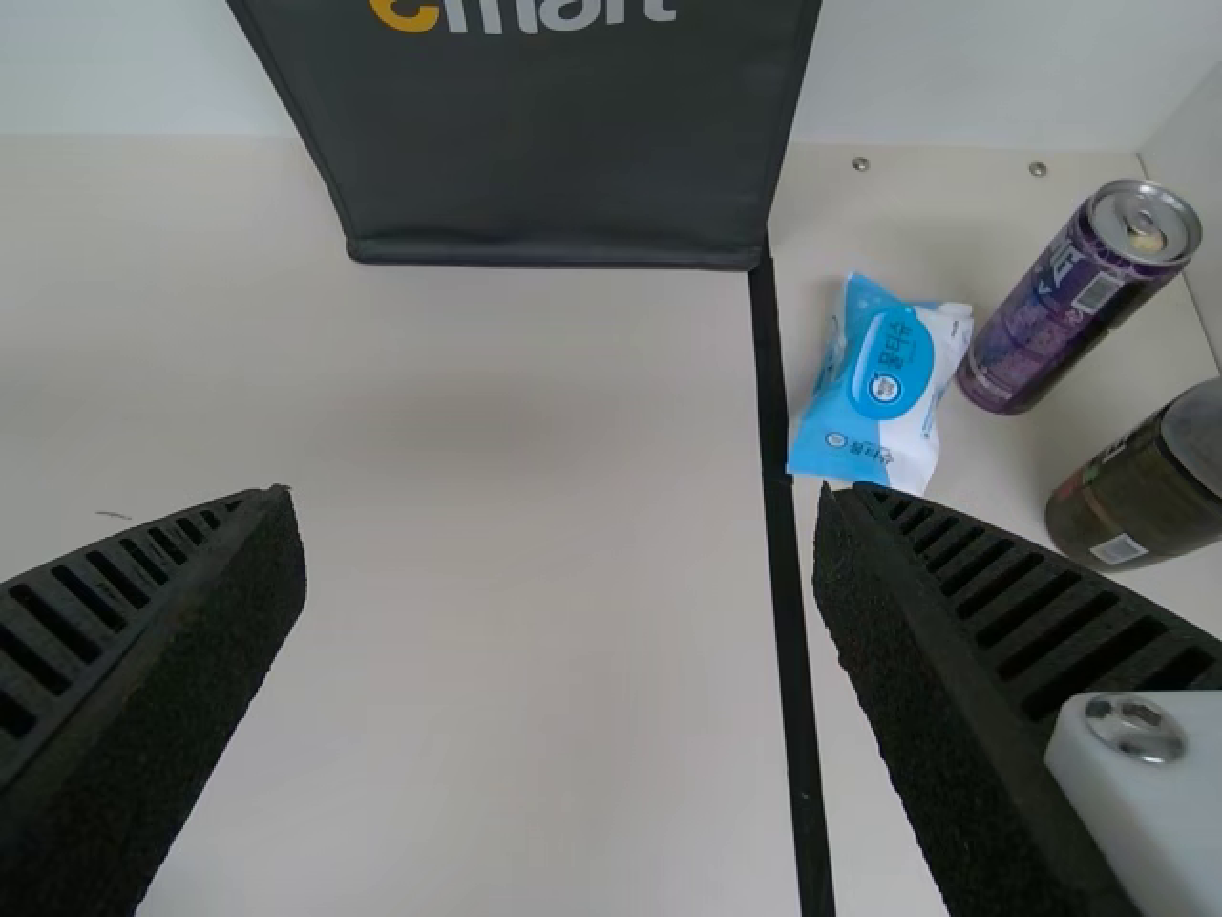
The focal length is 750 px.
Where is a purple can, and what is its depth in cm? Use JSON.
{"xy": [1070, 306], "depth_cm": 40.8}
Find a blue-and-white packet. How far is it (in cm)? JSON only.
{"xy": [879, 381], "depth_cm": 44.5}
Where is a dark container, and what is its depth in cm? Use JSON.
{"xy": [1144, 488], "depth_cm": 37.9}
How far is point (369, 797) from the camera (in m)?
0.40
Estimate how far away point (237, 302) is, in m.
0.53
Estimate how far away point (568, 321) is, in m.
0.53
